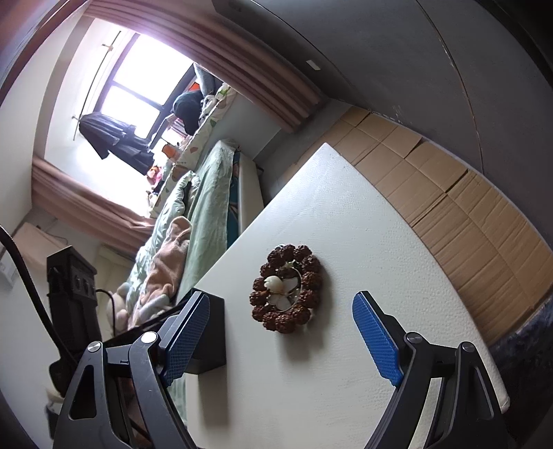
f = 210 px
<question>Is it the spot at pixel (173, 265) or the spot at pixel (184, 334) that's closer to the camera? Use a full sentence.</question>
<answer>Between the spot at pixel (173, 265) and the spot at pixel (184, 334), the one closer to the camera is the spot at pixel (184, 334).</answer>
<question>Which is farther away in this picture, the spot at pixel (202, 286) or the spot at pixel (302, 125)? Use a full sentence.</question>
<answer>Out of the spot at pixel (202, 286) and the spot at pixel (302, 125), the one further from the camera is the spot at pixel (302, 125).</answer>
<question>At what distance from the camera does the spot at pixel (109, 142) appear? A rough figure will do. Use a full sentence.</question>
<answer>From where the picture was taken, the spot at pixel (109, 142) is about 57 inches away.</answer>
<question>How much distance lies between the spot at pixel (109, 142) and the spot at pixel (173, 265), point to point? A rough figure will do. Use a full sentence.</question>
<answer>The real-world distance between the spot at pixel (109, 142) and the spot at pixel (173, 265) is approximately 75 inches.</answer>
<question>how far away is the spot at pixel (216, 223) from the camera in this shot
A rough figure will do. Use a full sentence.</question>
<answer>The distance between the lens and the spot at pixel (216, 223) is 29 inches.</answer>
<question>How much distance separates the camera from the spot at pixel (314, 97)? A rough figure will do. Use a full sentence.</question>
<answer>As far as I can tell, the spot at pixel (314, 97) is 53 inches from the camera.</answer>
<question>The spot at pixel (202, 286) from the spot at pixel (216, 223), distance? A rough figure will do. Use a full sentence.</question>
<answer>The distance from the spot at pixel (202, 286) to the spot at pixel (216, 223) is 14 inches.</answer>
